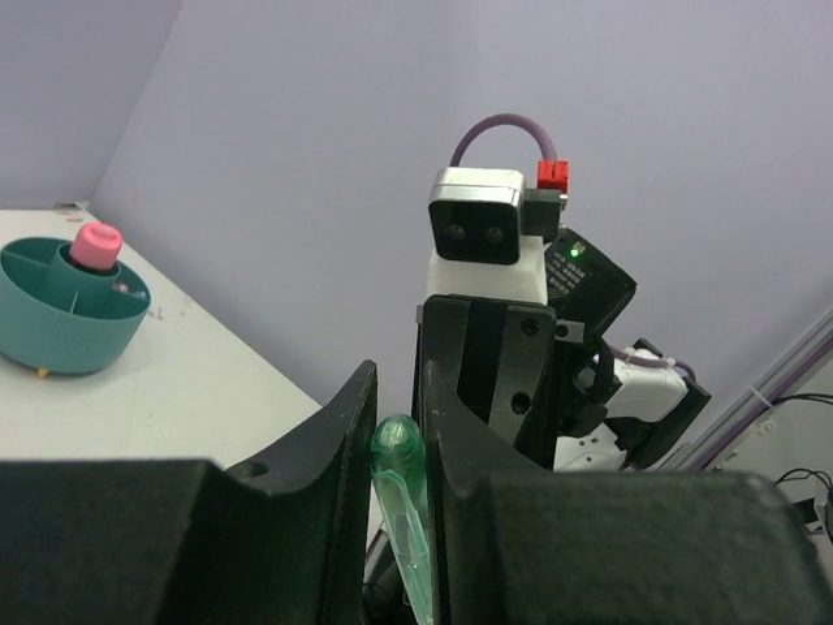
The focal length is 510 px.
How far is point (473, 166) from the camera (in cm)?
73.1
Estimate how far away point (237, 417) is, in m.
0.67
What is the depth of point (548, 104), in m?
0.69
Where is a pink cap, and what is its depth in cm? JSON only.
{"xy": [96, 246], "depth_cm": 52.4}
